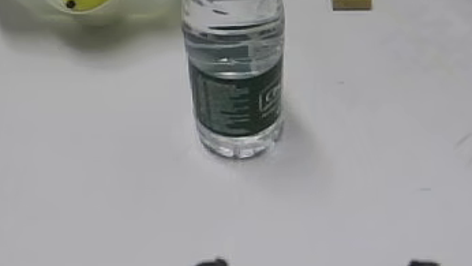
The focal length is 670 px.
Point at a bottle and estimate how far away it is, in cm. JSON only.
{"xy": [232, 44], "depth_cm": 36.7}
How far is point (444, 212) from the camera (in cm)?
42.2
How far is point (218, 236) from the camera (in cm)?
40.5
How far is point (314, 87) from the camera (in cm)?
48.7
